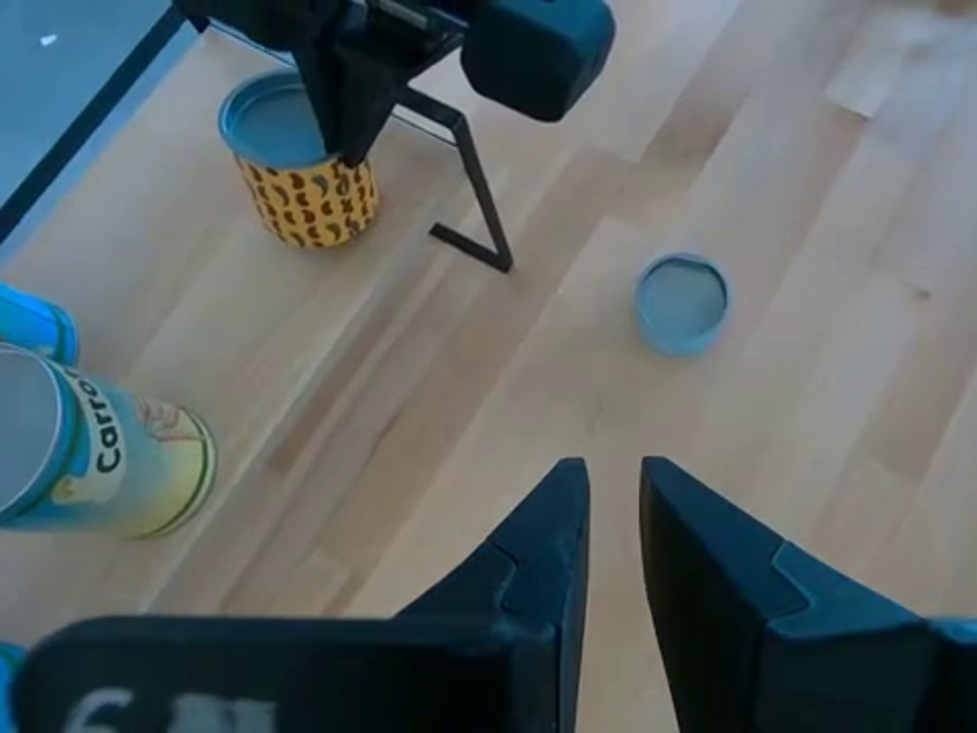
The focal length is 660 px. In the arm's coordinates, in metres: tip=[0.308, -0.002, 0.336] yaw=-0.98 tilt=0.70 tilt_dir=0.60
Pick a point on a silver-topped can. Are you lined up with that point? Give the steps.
Silver-topped can: pixel (37, 450)
Where the gripper would land if lowered vertically: (570, 585)
Offset right in the picture ≈ -0.193 m
Offset up in the picture ≈ 0.035 m
Picture right, in the arm's axes = (cos(yaw), sin(yaw)) = (cos(-0.98), sin(-0.98)) = (0.557, -0.830)
Picture up, in the arm's axes = (-sin(yaw), cos(yaw)) = (0.830, 0.557)
Move = offset right × picture right + offset up × picture up = -0.193 × (0.557, -0.830) + 0.035 × (0.830, 0.557) = (-0.078, 0.180) m
Goal = tip + move = (0.308, -0.002) + (-0.078, 0.180) = (0.230, 0.178) m
Length of the move = √((-0.078)² + 0.180²) = 0.196 m
Lined up (within 0.02 m)? 0.196 ≥ 0.02, so no
